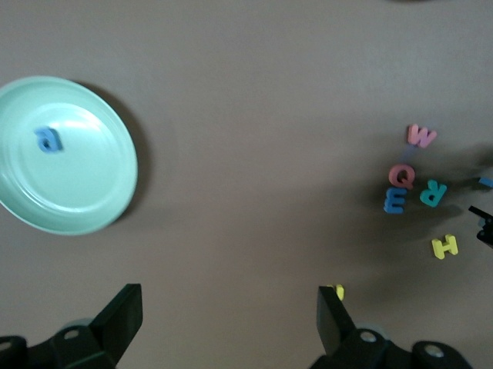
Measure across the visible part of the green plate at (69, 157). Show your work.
Actual size ≈ 19.7 cm
Edge pixels: (68, 81), (68, 234)
Size in the image = 234 - 81 = 153 px
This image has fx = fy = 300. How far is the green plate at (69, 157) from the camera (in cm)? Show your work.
Distance from the camera = focal length × actual size / size in the image = 300 × 19.7 / 153 = 38.6 cm
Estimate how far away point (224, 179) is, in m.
0.41
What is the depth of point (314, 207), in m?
0.42
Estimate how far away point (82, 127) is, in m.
0.38
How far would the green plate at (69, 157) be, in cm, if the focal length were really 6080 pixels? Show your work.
Distance from the camera = focal length × actual size / size in the image = 6080 × 19.7 / 153 = 782.8 cm
